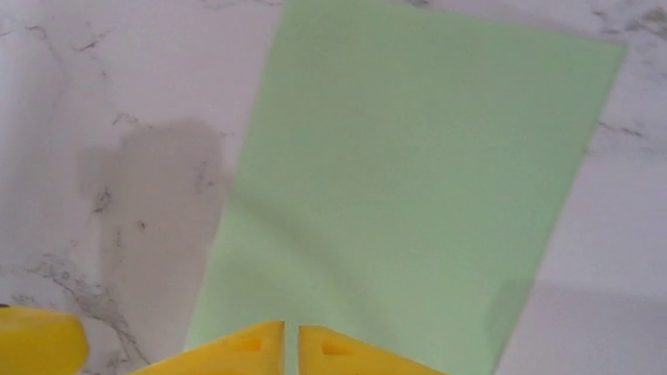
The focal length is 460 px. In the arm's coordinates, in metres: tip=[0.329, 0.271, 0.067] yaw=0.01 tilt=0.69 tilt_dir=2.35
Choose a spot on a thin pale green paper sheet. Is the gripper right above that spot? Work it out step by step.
Thin pale green paper sheet: at (417, 138)
Where the gripper would land: (384, 294)
Error right in the image ≈ 0.010 m
Error up in the image ≈ 0.047 m
Image right, in the arm's axes = (cos(yaw), sin(yaw)) = (cos(0.01), sin(0.01)) = (1.000, 0.010)
Image up, in the arm's axes = (-sin(yaw), cos(yaw)) = (-0.010, 1.000)
Move = error right · image right + error up · image up = 0.010 · (1.000, 0.010) + 0.047 · (-0.010, 1.000) = (0.010, 0.047) m
New position = tip + move = (0.329, 0.271) + (0.010, 0.047) = (0.339, 0.318) m
Distance to move = √(0.010² + 0.047²) = 0.048 m
Lined up (within 0.02 m)? 0.048 ≥ 0.02, so no
